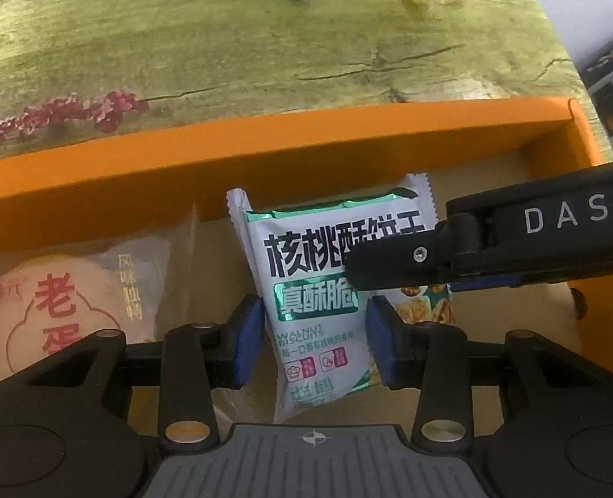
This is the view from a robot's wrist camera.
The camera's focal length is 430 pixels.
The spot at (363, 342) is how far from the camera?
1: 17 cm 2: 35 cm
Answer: 1
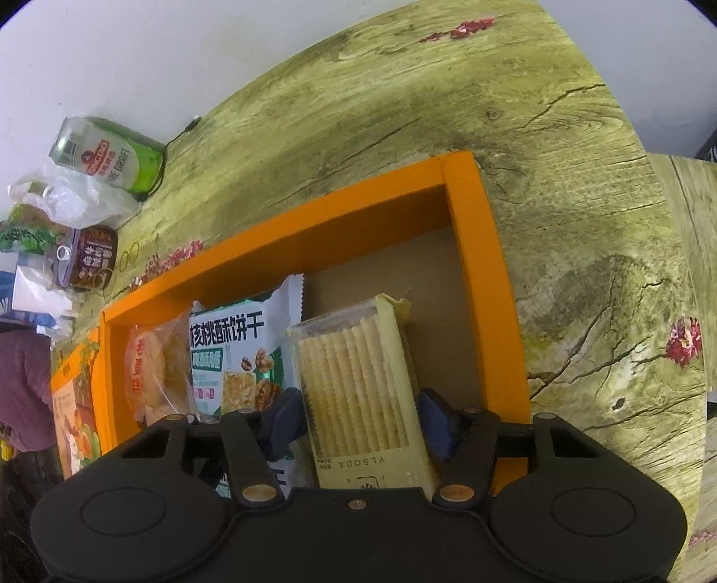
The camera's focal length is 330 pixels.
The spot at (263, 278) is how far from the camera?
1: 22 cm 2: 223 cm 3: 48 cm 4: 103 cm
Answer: 1
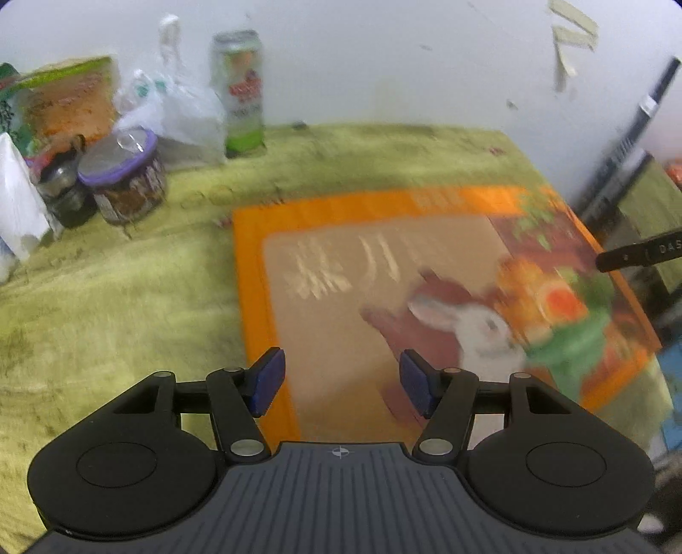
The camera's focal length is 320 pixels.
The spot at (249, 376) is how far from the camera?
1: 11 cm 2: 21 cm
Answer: 1
